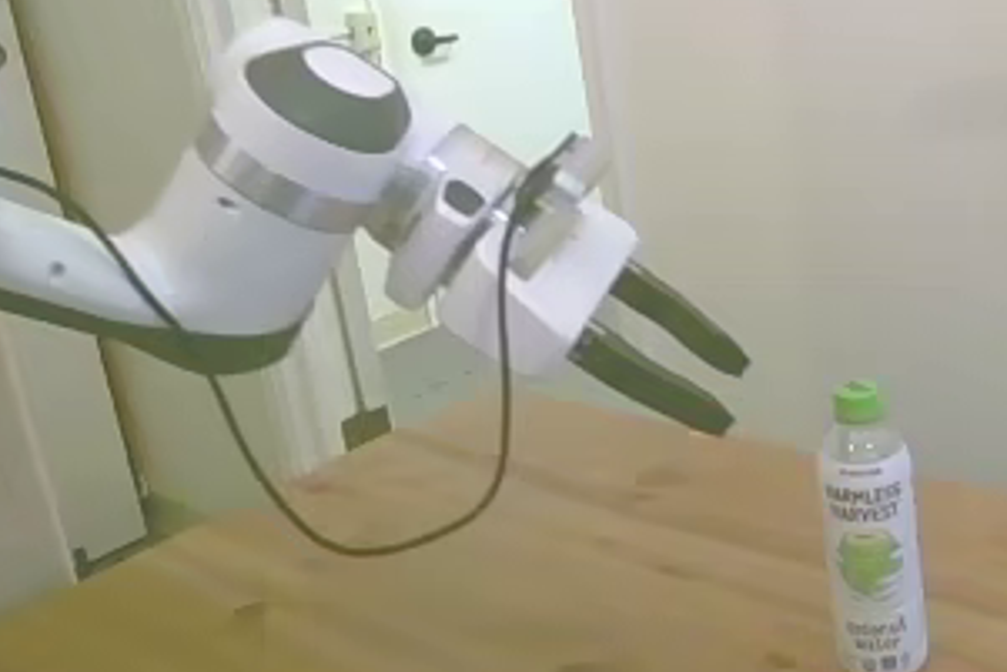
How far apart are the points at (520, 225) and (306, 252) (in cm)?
13.5
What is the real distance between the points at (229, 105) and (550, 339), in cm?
19.7
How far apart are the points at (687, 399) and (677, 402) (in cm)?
0.6
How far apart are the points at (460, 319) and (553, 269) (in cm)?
7.0
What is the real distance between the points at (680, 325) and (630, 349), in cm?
9.6
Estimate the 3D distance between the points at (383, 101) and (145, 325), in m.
0.161
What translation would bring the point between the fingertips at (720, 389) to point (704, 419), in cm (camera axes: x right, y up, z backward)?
-1.1, -1.2, 4.5
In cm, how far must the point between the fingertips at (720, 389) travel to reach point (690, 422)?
5.0
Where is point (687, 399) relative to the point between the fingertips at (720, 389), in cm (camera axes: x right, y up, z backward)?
-2.0, 0.0, 5.0
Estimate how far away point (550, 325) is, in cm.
68.3
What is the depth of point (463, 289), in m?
0.689
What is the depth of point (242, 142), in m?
0.640
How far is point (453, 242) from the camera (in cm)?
69.3
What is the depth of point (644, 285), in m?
0.818
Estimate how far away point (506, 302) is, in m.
0.683
